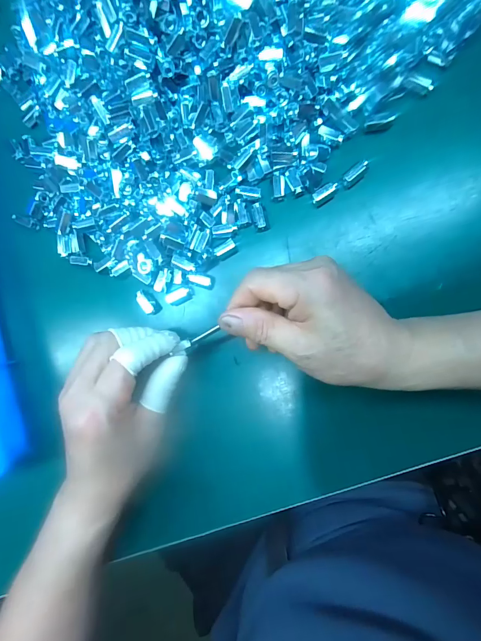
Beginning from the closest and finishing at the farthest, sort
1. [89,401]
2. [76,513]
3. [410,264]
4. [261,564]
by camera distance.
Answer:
[89,401], [76,513], [410,264], [261,564]

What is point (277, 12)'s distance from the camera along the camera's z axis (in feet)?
0.81

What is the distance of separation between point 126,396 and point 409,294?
23.1 cm

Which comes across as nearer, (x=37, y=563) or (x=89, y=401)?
(x=89, y=401)

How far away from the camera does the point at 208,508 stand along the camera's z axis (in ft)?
1.01

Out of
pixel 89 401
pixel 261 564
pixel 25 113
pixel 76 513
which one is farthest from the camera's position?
pixel 261 564

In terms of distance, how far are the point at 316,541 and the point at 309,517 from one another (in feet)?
0.10

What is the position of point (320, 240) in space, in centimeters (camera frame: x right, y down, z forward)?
(6.8, -6.8, 29.3)

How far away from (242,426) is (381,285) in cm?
16.9

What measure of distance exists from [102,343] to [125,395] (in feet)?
0.14

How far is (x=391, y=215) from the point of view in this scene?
0.927 feet

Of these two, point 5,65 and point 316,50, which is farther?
point 5,65

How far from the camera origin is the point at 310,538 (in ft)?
1.19

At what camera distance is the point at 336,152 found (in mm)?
289

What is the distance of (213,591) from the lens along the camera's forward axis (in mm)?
404

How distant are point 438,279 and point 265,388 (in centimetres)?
16.8

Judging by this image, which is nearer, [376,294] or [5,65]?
[376,294]

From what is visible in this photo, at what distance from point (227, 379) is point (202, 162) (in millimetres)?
189

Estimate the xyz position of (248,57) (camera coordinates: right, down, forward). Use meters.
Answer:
(0.006, -0.196, 0.257)

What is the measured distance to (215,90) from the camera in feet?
0.91

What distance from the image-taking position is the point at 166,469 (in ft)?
1.02

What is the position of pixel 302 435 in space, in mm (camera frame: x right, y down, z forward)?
(52, 97, 289)

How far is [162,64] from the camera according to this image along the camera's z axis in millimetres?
262
